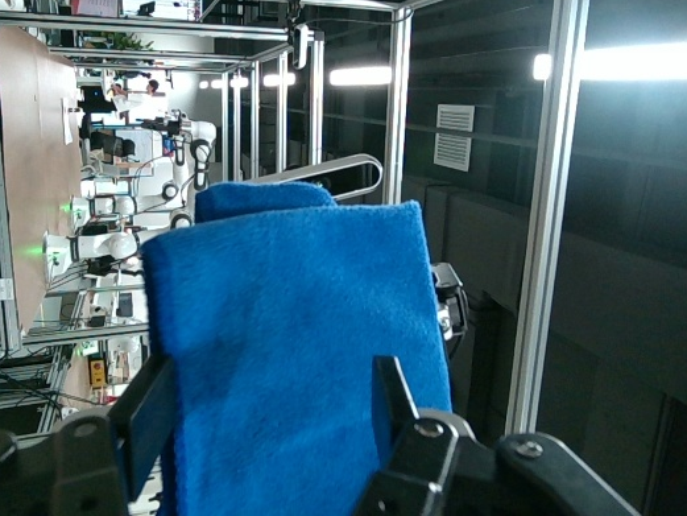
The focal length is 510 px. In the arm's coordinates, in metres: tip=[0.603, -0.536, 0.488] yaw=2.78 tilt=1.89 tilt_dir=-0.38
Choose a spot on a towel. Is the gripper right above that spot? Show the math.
Towel: at (302, 331)
Where the gripper would land: left of the picture
Error right in the picture ≈ 0.004 m
Error up in the picture ≈ -0.023 m
Picture right, in the arm's axes = (cos(yaw), sin(yaw)) = (cos(2.78), sin(2.78)) = (-0.935, 0.354)
Picture up, in the arm's axes = (-sin(yaw), cos(yaw)) = (-0.354, -0.935)
Move = error right * picture right + error up * picture up = 0.004 * (-0.935, 0.354) + (-0.023) * (-0.354, -0.935) = (0.004, 0.023) m
New position = tip + move = (0.603, -0.536) + (0.004, 0.023) = (0.607, -0.513) m
Length of the move = sqrt(0.004^2 + 0.023^2) = 0.023 m
Lined up (within 0.02 m)? 0.023 >= 0.02, so no
